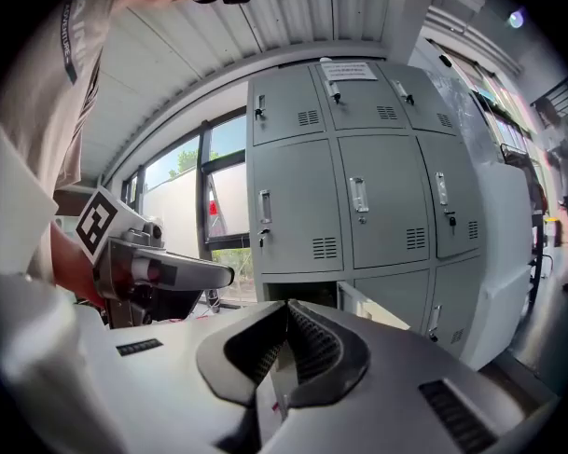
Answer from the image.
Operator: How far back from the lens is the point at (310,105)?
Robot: 422 millimetres
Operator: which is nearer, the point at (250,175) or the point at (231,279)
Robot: the point at (231,279)
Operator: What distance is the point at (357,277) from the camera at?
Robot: 374 millimetres
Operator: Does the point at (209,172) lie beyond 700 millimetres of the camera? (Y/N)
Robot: Y
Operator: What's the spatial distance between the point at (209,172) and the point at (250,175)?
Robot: 1259 millimetres
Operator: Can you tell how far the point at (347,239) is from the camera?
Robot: 386 millimetres
